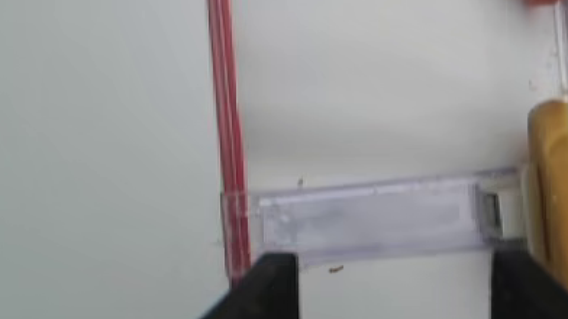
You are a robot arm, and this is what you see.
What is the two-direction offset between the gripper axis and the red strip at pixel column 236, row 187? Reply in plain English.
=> You'd move 7.2 cm left and 7.3 cm down.
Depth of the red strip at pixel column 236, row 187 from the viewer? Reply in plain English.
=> 33.4 cm or so.
